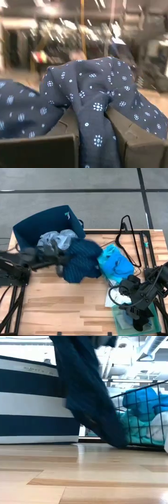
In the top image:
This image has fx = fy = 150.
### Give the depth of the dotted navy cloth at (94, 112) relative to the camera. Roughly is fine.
79 millimeters

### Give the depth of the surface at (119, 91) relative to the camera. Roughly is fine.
105 millimeters

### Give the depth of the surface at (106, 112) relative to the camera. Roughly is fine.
89 millimeters

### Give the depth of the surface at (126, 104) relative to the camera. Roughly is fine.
105 millimeters

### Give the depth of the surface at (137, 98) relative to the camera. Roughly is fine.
114 millimeters

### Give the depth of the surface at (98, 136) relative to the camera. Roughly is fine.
69 millimeters

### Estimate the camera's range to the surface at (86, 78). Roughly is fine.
102 millimeters

